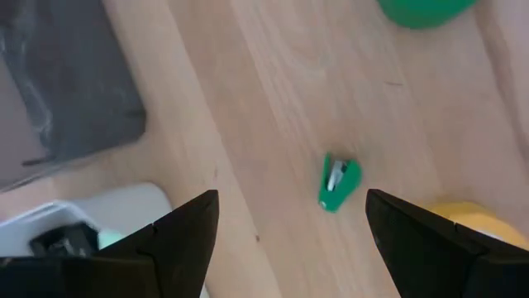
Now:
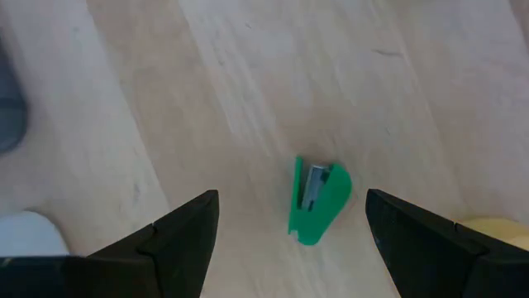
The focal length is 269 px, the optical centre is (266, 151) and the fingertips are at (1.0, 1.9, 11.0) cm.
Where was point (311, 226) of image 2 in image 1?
[333, 200]
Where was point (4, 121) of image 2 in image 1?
[131, 124]
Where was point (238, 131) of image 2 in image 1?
[284, 131]
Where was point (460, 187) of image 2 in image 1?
[442, 180]
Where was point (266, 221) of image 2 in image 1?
[302, 195]
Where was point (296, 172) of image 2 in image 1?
[325, 164]
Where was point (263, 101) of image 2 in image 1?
[303, 113]
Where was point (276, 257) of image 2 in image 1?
[309, 220]
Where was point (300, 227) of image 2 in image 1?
[326, 200]
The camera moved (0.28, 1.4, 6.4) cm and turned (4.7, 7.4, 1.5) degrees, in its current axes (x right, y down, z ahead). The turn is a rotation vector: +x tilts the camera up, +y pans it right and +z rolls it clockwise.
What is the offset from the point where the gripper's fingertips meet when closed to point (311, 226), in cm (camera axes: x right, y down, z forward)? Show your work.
Match in image 1: (333, 200)
Lens distortion: small, but the point shifts too little to triangulate reliably
Estimated depth ≈ 12.7 cm
Right of the camera = (x − centre x) × depth ÷ focal length = (311 − 266) × 12.7 ÷ 269 = 2.1 cm
Down from the camera = (y − centre y) × depth ÷ focal length = (226 − 151) × 12.7 ÷ 269 = 3.5 cm
Offset = (right, down, depth) − fingertips = (2.1, 3.5, 12.7) − (1.0, 1.9, 11.0) = (1.1, 1.6, 1.7) cm
Between the fingers? no
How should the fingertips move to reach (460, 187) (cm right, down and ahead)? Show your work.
Match in image 1: (442, 180)
Lens distortion: small
With the camera's turn undone = (442, 180) rotated by (-4.7, -7.4, -1.5) degrees = (399, 196)
Parallax in x = 399 − 460 = -61 px
Pixels from centre = 399 − 266 = 133 px
Depth = (focal length × move right − pixels from centre × move ahead) ÷ parallax = (269 × 0.28 − 133 × 6.4) ÷ (-61) = (75.32 − 851.2) ÷ (-61) = -775.88 ÷ (-61) = 12.7 cm
Right of the camera = (x − centre x) × depth ÷ focal length = (460 − 266) × 12.7 ÷ 269 = 9.2 cm
Down from the camera = (y − centre y) × depth ÷ focal length = (187 − 151) × 12.7 ÷ 269 = 1.7 cm
Offset = (right, down, depth) − fingertips = (9.2, 1.7, 12.7) − (1.0, 1.9, 11.0) = (8.2, -0.2, 1.7) cm
Between the fingers? no
